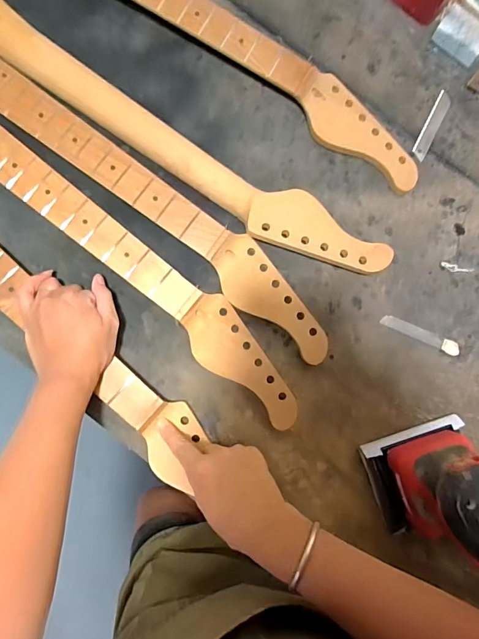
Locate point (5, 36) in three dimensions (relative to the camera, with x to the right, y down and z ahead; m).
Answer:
(-0.272, -0.329, 0.462)

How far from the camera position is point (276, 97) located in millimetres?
501

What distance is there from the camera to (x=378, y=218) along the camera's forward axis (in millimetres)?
503

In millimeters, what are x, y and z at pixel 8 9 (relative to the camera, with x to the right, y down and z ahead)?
(-270, -361, 463)

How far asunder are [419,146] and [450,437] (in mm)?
362

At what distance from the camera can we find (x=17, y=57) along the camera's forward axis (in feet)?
1.523

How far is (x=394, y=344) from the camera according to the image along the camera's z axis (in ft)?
1.620

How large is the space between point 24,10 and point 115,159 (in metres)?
0.234

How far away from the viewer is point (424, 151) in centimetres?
51.1

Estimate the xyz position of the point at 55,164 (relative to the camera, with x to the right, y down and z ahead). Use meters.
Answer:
(-0.216, -0.181, 0.465)

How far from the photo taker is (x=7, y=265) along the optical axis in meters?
0.446

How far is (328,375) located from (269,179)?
0.254m

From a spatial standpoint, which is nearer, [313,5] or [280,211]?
[280,211]

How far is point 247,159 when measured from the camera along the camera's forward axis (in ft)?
1.634

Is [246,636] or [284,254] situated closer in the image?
[246,636]

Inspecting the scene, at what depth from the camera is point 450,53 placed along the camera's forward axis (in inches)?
19.99

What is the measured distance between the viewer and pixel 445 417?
483mm

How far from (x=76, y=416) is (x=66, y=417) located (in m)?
0.013

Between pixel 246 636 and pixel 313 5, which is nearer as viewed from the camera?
pixel 246 636

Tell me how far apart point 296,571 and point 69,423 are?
241 millimetres

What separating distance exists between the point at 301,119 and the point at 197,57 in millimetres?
152
